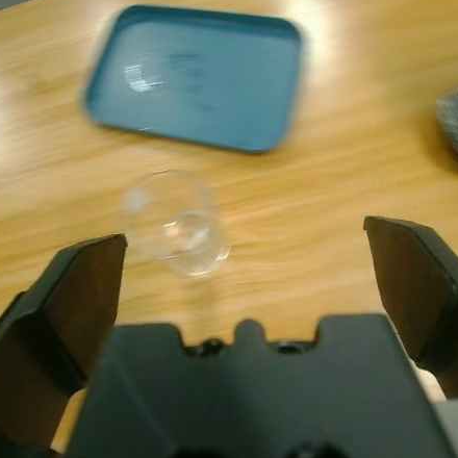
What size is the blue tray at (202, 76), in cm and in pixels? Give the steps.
Physical size ≈ 23.6 cm
Edges: (102, 55), (294, 90)
Size in pixels = √((294 - 102)² + (90 - 55)²) = 195 px
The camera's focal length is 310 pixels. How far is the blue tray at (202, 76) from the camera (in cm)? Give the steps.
Depth = focal length × physical size / size in pixels = 310 × 23.6 / 195 = 37.5 cm
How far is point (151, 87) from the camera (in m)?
0.358
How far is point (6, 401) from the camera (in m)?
0.064
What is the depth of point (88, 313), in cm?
9.1
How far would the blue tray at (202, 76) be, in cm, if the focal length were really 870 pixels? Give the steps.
Depth = focal length × physical size / size in pixels = 870 × 23.6 / 195 = 105.3 cm
